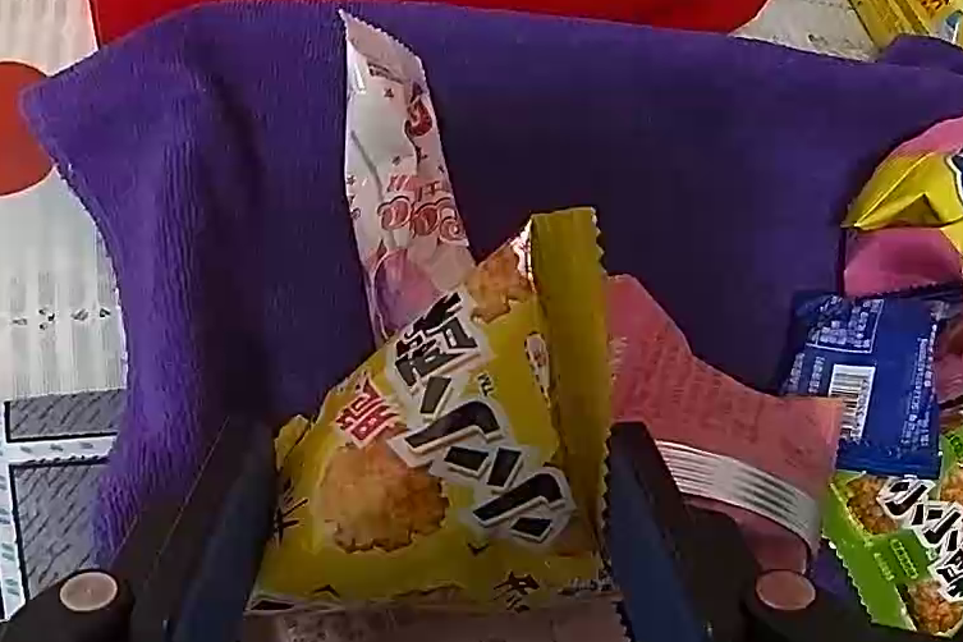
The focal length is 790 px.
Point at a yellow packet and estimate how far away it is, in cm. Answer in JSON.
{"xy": [444, 473], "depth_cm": 10.5}
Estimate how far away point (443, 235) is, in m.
0.171
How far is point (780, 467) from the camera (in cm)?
13.6
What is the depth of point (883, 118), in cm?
24.5
